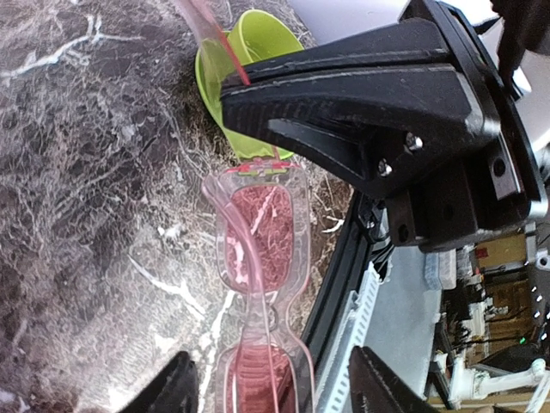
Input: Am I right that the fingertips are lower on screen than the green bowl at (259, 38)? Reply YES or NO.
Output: YES.
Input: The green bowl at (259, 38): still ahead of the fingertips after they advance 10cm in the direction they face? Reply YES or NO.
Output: YES.
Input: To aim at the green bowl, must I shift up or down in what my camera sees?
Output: up
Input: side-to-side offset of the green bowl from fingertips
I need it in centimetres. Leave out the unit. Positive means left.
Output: 1.3
